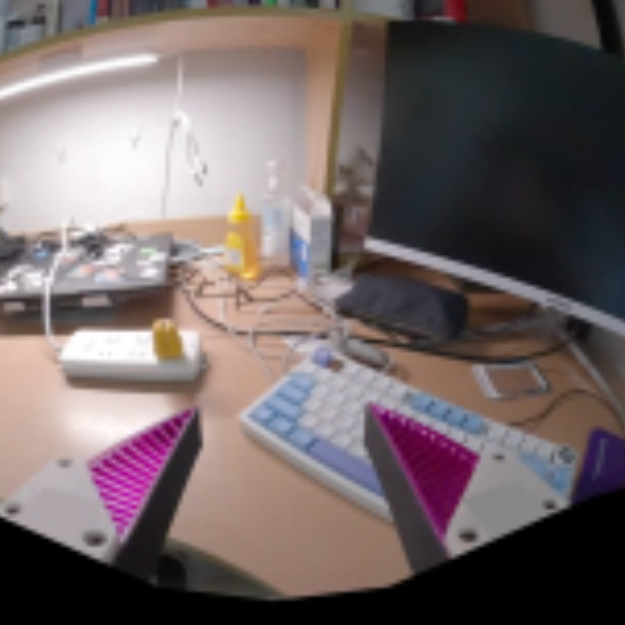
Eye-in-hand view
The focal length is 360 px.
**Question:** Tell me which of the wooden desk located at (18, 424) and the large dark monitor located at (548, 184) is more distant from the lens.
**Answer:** The large dark monitor

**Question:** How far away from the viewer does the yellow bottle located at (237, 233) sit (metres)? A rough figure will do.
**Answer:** 0.61 metres

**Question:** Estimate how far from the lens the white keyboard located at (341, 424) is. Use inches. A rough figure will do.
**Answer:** 13 inches

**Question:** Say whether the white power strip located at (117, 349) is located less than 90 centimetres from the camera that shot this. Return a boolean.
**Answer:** True

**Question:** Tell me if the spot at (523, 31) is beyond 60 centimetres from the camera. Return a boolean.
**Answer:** False

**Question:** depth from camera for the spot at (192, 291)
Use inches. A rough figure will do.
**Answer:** 24 inches

